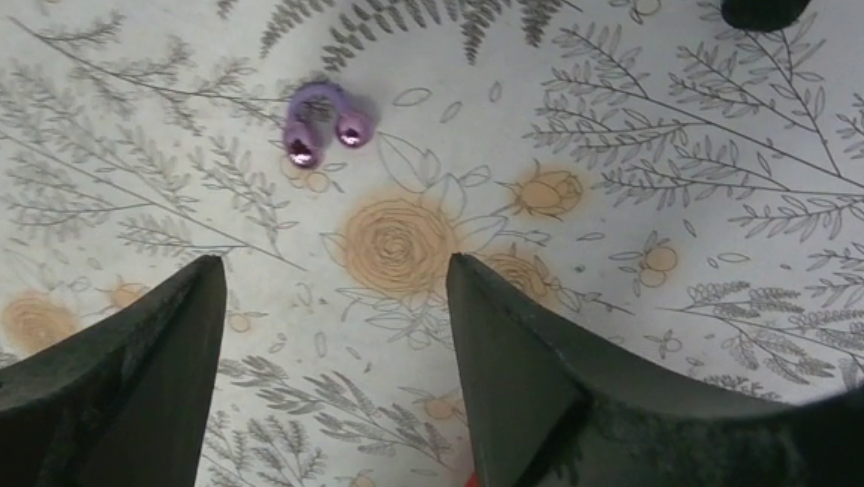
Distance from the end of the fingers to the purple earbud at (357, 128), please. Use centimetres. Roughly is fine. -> 7 cm
